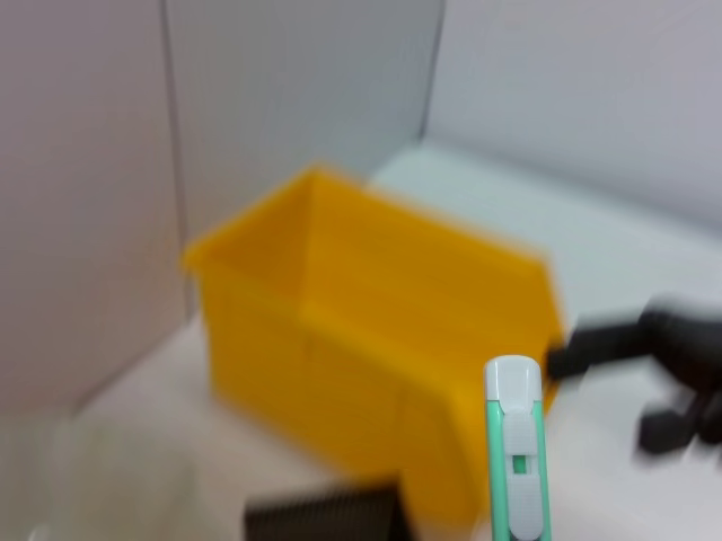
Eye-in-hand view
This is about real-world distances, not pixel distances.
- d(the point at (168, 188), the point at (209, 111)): 5 centimetres.
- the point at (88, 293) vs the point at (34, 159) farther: The point at (88, 293).
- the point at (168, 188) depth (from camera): 35 centimetres.
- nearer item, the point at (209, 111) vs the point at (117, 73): The point at (117, 73).
